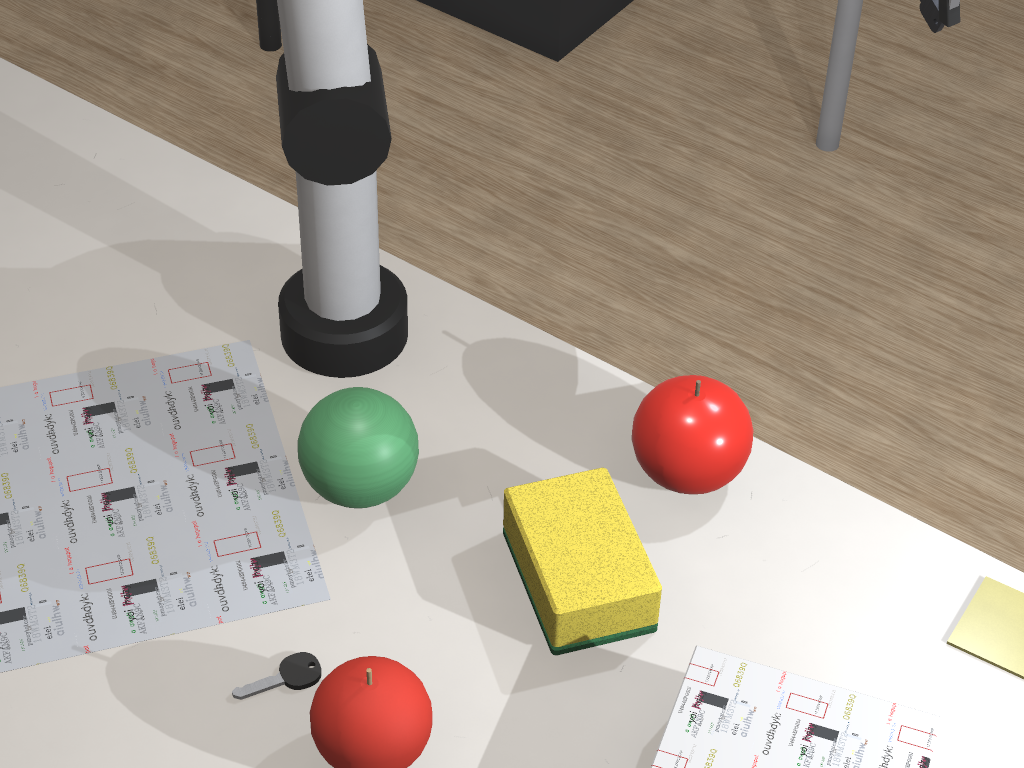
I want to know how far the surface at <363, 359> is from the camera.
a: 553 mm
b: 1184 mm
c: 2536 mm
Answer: b: 1184 mm
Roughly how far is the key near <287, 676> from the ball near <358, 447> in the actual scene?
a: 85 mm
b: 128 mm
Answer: b: 128 mm
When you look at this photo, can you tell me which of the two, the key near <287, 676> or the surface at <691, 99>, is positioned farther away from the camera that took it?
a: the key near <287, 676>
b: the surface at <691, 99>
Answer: b: the surface at <691, 99>
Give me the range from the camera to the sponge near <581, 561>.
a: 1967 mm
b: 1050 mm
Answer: b: 1050 mm
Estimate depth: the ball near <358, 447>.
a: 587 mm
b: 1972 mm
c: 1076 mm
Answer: c: 1076 mm
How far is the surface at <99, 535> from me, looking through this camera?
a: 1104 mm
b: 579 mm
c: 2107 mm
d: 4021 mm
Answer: a: 1104 mm
